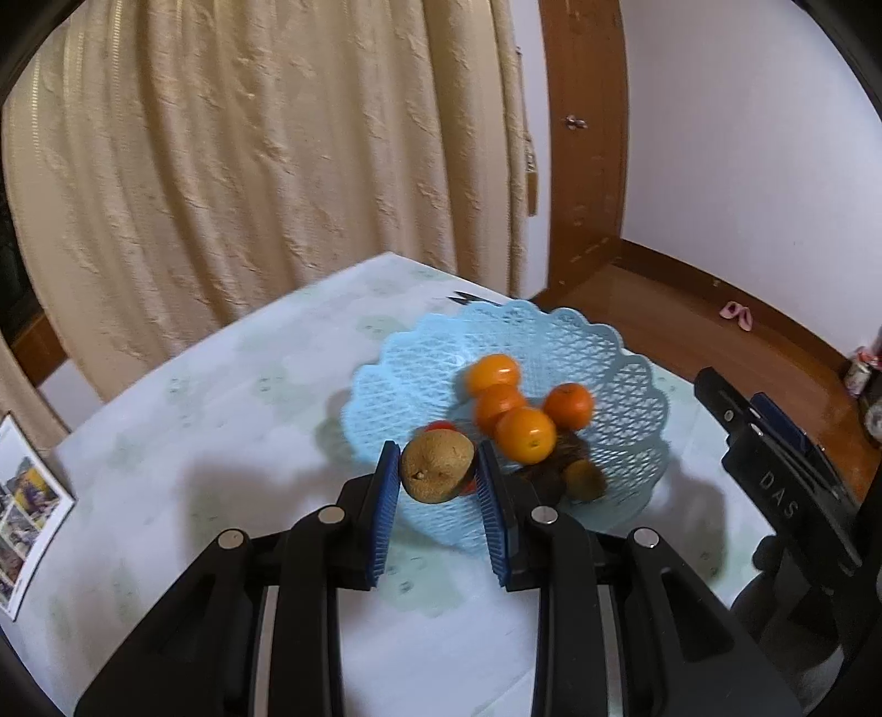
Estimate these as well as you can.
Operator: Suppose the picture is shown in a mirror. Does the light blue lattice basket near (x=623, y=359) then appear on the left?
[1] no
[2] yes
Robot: 2
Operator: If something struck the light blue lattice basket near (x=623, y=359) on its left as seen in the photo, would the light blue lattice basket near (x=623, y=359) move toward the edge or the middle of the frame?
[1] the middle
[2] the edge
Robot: 2
